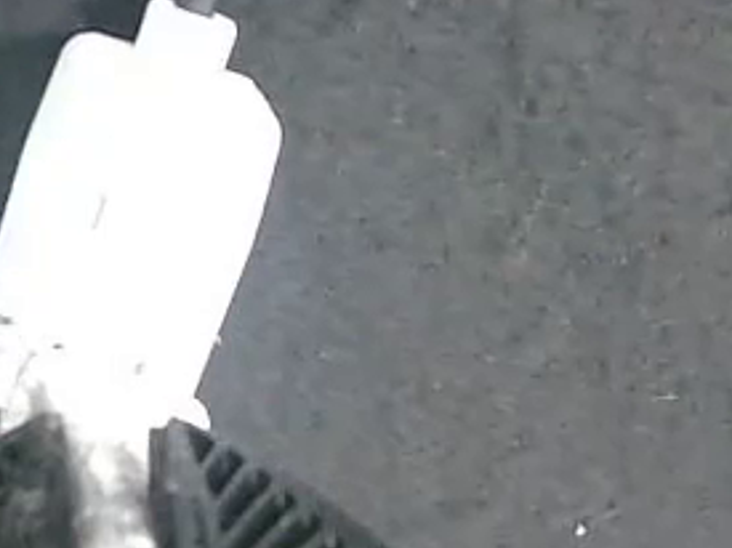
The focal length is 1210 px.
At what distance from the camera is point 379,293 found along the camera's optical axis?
7.41 inches

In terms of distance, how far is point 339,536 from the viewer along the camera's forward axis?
109mm

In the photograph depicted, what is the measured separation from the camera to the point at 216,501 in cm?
11.6

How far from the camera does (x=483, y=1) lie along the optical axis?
0.171m

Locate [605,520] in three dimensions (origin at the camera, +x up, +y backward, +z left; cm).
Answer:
(-4.5, -22.7, -4.3)

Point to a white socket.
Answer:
(129, 208)

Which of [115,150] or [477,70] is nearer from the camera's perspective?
[115,150]

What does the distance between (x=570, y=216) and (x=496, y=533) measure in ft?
0.203

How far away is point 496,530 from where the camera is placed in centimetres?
22.0

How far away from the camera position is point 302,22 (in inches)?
6.46

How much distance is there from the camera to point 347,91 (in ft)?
0.560

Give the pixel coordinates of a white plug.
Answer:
(102, 541)

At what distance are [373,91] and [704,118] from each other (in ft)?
0.173

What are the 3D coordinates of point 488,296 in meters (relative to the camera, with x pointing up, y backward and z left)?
(-0.004, -0.195, -0.019)

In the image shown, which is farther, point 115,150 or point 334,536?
point 115,150

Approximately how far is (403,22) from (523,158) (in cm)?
3.0

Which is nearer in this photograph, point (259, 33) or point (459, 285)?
point (259, 33)

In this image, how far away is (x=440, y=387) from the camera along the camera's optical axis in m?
0.200

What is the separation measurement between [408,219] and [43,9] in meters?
0.063
